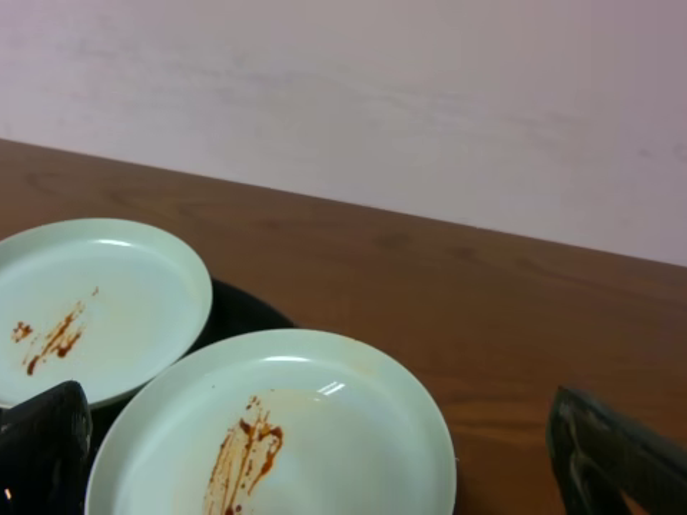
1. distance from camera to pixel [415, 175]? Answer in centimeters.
58.7 cm.
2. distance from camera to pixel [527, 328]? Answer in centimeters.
46.2 cm.
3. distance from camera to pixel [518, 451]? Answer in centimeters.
32.8 cm.
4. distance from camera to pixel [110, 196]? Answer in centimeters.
54.3 cm.
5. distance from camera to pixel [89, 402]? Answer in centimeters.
27.1 cm.
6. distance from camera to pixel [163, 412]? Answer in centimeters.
27.9 cm.
